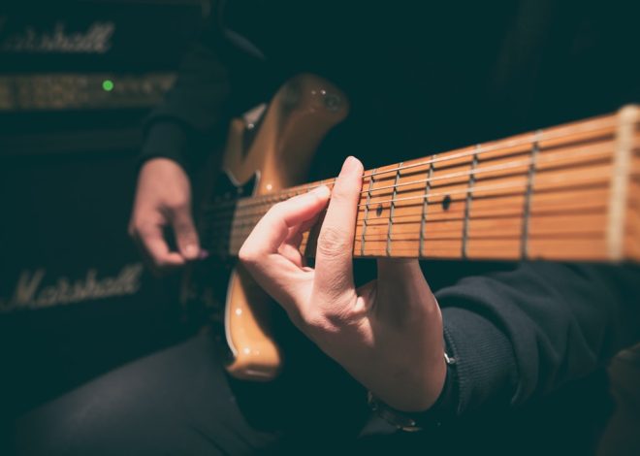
The distance from the camera to the guitar body is 60.3 centimeters.
In this image, the depth of the spot at (19, 71) is roughly 89.2 centimeters.
Relative to the camera, the spot at (579, 252) sits at a depth of 28.8 centimeters.
